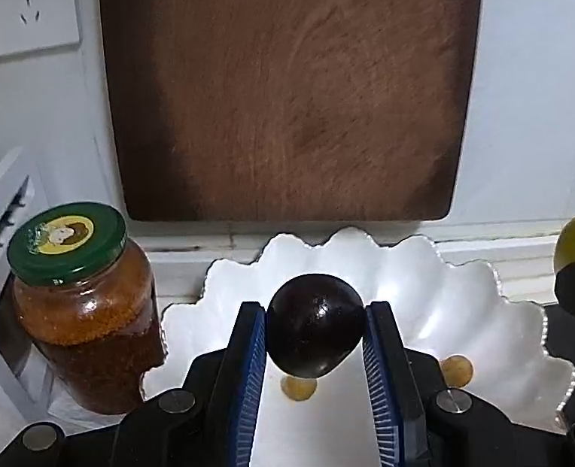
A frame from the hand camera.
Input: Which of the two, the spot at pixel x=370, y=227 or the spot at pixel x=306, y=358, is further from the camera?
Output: The spot at pixel x=370, y=227.
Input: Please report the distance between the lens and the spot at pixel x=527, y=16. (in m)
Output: 0.305 m.
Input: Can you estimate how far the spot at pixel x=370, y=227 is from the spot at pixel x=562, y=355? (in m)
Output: 0.213 m.
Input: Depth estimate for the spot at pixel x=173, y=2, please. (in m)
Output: 0.275 m.
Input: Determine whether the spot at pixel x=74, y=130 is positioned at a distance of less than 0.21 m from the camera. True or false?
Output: False.
